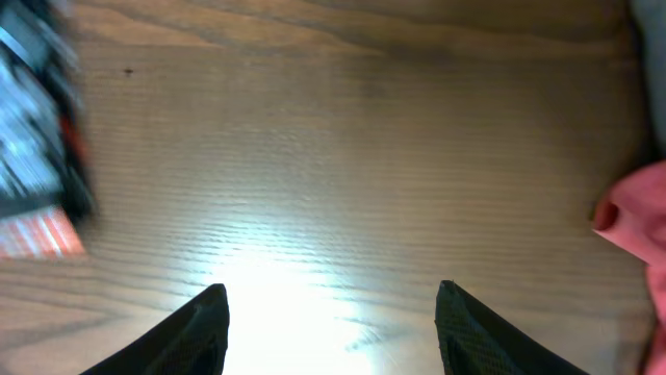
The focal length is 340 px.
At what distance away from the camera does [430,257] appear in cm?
22.2

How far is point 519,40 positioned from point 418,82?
67 millimetres

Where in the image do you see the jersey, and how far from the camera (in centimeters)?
(30, 156), 21.5 centimeters

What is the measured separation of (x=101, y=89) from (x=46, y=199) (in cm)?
8.2

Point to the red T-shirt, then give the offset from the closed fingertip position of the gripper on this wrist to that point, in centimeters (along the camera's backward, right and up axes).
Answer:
[636,225], offset (-11.5, 19.3, 1.0)

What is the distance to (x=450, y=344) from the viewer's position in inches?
3.31

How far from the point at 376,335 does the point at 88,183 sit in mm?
215

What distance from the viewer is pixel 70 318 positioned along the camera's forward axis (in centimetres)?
22.9

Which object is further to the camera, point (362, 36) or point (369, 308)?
point (369, 308)

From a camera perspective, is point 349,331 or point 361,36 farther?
point 349,331

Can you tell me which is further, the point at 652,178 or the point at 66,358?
the point at 66,358

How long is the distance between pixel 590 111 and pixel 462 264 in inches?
4.90

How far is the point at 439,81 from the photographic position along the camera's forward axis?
209mm

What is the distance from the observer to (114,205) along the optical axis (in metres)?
0.219

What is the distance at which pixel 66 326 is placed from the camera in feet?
0.752

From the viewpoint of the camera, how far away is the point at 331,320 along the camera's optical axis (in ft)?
0.745

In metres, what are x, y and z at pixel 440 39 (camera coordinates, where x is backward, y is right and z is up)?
(-0.206, 0.068, 0.090)

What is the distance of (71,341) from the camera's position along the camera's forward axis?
23.0 centimetres

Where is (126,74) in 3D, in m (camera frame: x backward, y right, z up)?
(-0.210, -0.127, 0.070)
